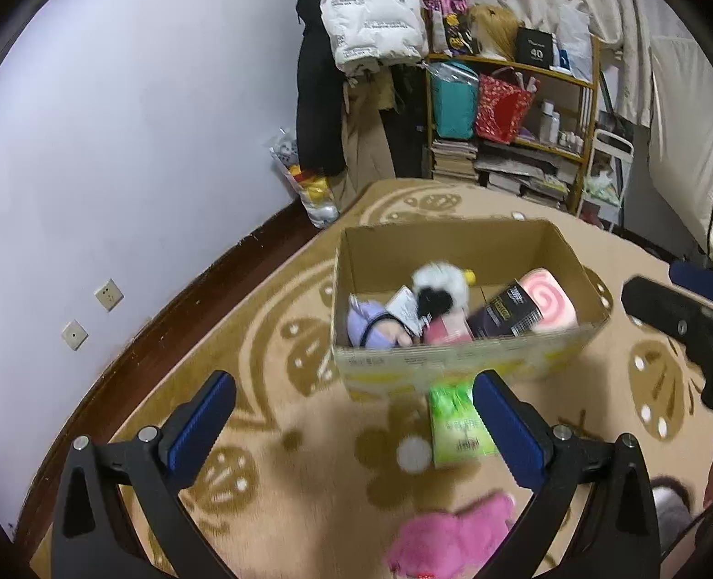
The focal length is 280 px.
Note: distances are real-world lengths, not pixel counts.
The distance separating pixel [383, 56] and pixel [275, 278] is roughly 28.8 inches.
The distance separating pixel [564, 354] and pixel [346, 244] is roughly 9.8 inches.
The distance separating pixel [158, 204] and pixel [299, 302] is roughly 30.9 inches.
The range from the camera to pixel [158, 204] is 30.2 inches.
Pixel [383, 56] appears at a camera distance of 24.5 inches.
Between pixel [564, 354] and pixel [275, 278], the nearer to the camera turns out to be pixel [564, 354].
The range from the camera to pixel [278, 417] is 10.7 inches.
The camera sees pixel [346, 244] at a depth of 11.4 inches.
